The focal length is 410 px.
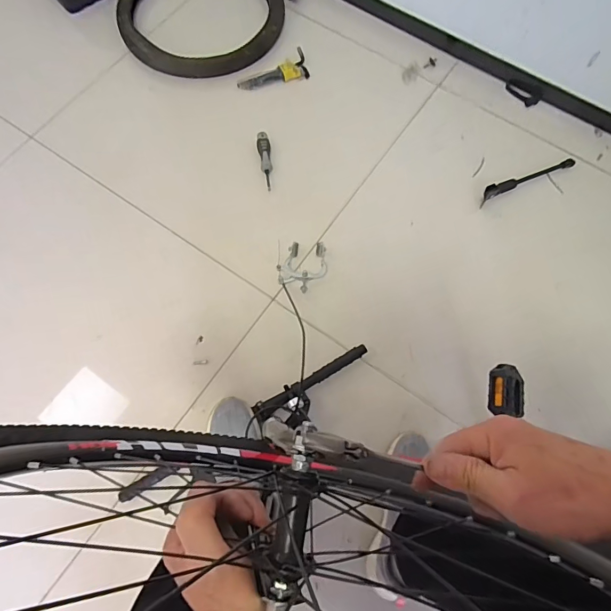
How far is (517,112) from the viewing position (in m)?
1.10

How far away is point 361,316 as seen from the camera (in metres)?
0.94

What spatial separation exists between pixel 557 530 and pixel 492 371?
0.42 metres

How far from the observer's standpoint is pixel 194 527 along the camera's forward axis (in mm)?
286

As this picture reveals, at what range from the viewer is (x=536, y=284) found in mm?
961

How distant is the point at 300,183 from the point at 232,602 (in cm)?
91.2

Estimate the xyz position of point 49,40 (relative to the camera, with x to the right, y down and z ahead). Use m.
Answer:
(-0.796, -0.825, 1.273)

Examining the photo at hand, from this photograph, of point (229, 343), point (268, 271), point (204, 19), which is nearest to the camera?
point (229, 343)

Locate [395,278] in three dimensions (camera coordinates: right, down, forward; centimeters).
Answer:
(21.4, -6.5, 96.9)

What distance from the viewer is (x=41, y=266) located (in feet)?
3.13

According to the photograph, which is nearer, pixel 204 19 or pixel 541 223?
pixel 541 223

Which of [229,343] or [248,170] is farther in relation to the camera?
[248,170]

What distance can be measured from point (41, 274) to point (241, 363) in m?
0.52

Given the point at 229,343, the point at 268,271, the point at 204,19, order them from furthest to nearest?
1. the point at 204,19
2. the point at 268,271
3. the point at 229,343

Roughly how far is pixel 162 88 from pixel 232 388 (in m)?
0.82

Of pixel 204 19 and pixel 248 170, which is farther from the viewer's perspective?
pixel 204 19

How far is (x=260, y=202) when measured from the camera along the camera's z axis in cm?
102.1

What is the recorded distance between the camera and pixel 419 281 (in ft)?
3.18

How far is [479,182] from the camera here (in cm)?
104.8

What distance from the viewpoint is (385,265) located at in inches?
38.40

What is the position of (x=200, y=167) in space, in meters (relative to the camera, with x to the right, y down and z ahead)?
(-0.264, -0.347, 1.030)

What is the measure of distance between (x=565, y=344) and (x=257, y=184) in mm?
818

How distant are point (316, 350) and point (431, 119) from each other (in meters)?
0.70
